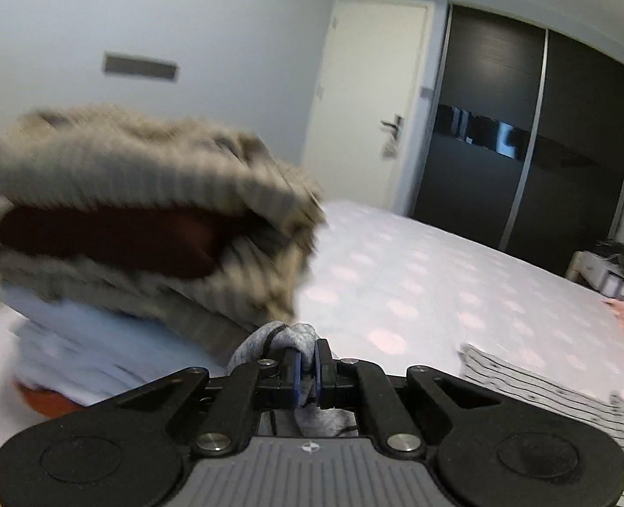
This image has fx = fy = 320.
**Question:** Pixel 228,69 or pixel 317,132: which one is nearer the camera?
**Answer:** pixel 228,69

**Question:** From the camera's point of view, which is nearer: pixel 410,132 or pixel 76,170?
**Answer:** pixel 76,170

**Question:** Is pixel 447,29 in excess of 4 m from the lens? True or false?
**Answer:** false

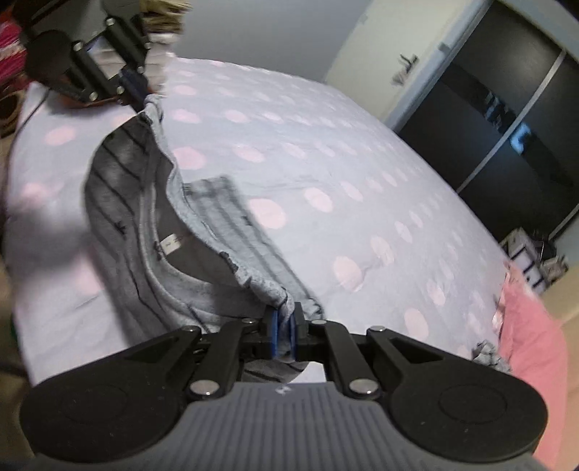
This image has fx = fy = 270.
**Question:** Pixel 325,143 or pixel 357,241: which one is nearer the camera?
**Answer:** pixel 357,241

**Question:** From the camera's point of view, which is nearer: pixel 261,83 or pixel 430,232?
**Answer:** pixel 430,232

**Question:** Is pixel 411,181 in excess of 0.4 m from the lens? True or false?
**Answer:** true

